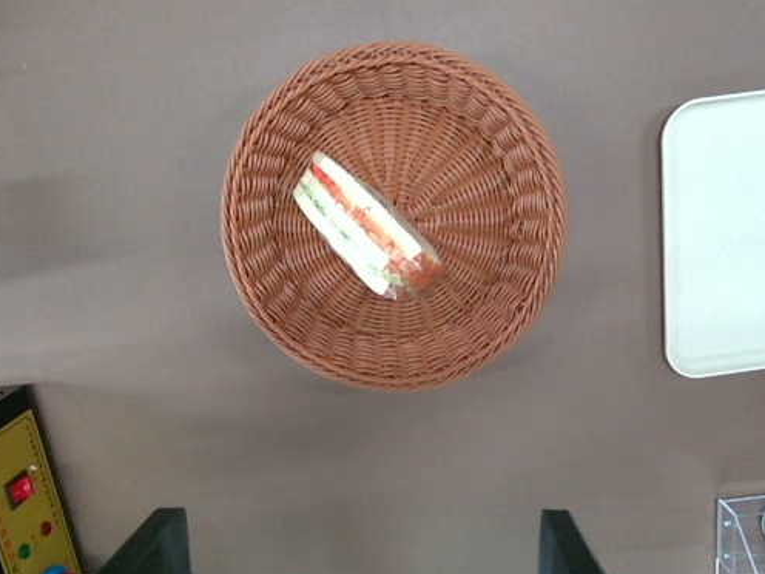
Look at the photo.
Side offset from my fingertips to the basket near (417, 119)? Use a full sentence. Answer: With respect to the gripper tips, the lateral displacement of the basket near (417, 119) is 0.7 inches right.
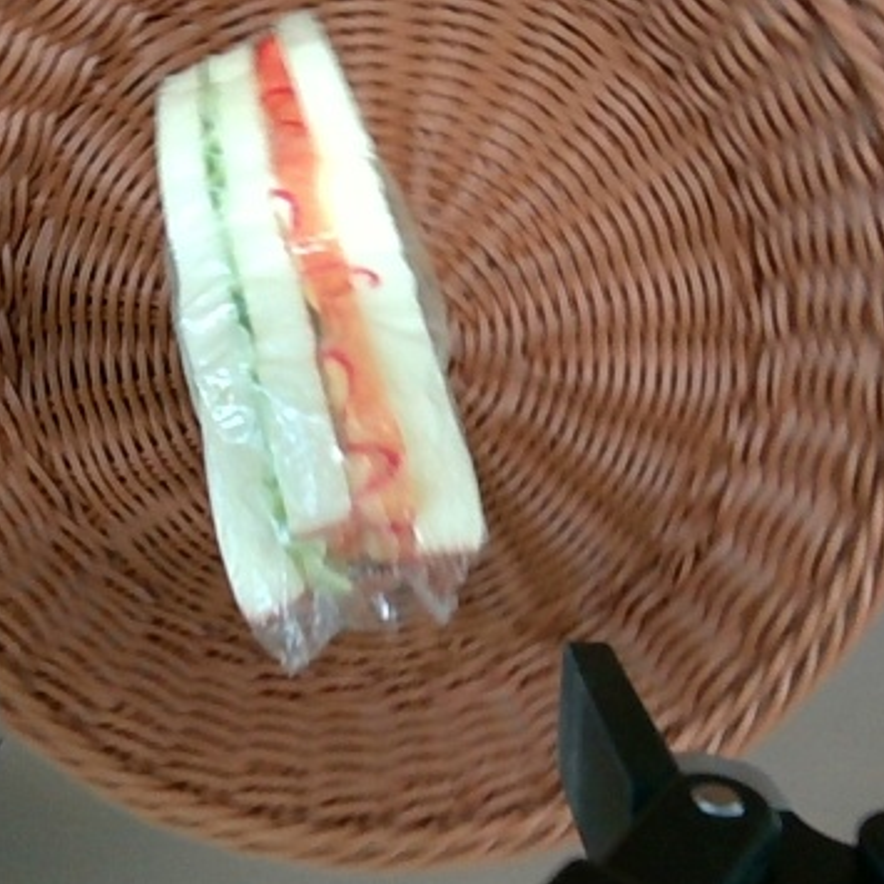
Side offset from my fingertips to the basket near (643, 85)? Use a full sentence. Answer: With respect to the gripper tips, the lateral displacement of the basket near (643, 85) is 3.7 inches right.
